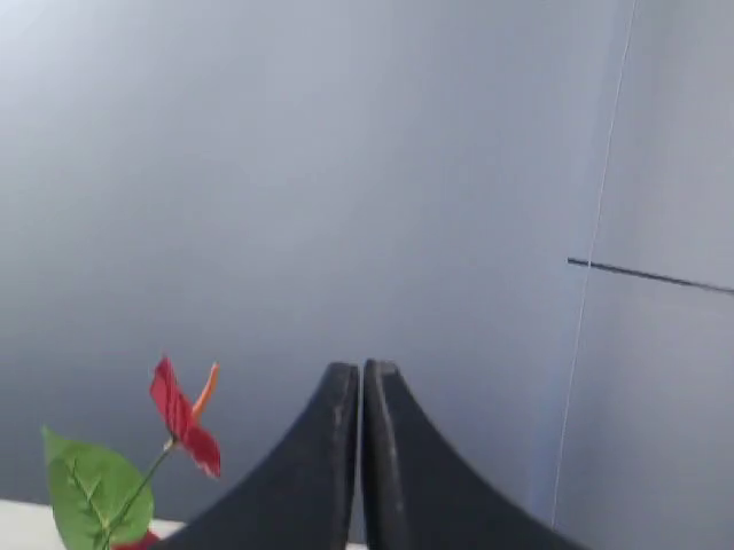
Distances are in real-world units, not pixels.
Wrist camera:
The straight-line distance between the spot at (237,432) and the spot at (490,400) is 42.4 cm.
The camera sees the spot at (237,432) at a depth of 91.1 cm.
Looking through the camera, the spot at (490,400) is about 97.3 cm away.
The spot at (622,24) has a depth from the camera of 99.1 cm.
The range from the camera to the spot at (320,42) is 92.2 cm.
